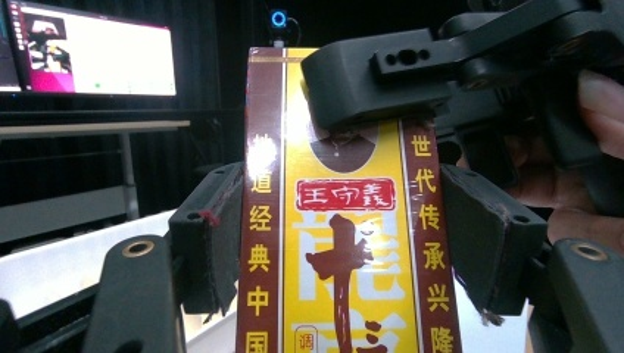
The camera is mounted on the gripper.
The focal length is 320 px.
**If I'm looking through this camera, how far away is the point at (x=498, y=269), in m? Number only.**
0.066

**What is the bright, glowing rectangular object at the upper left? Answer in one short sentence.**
It is a screen that is switched on.

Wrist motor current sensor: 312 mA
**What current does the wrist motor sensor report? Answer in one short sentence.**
The wrist motor sensor reports 312 mA.

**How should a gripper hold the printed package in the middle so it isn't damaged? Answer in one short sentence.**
Grip it gently by its sides so that it doesn't get crushed.

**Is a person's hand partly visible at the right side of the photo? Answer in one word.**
Yes

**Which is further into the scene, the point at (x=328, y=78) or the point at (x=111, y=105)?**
point at (x=111, y=105)

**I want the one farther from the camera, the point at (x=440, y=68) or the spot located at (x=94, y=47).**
spot located at (x=94, y=47)

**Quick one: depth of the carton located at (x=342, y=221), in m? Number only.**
0.082

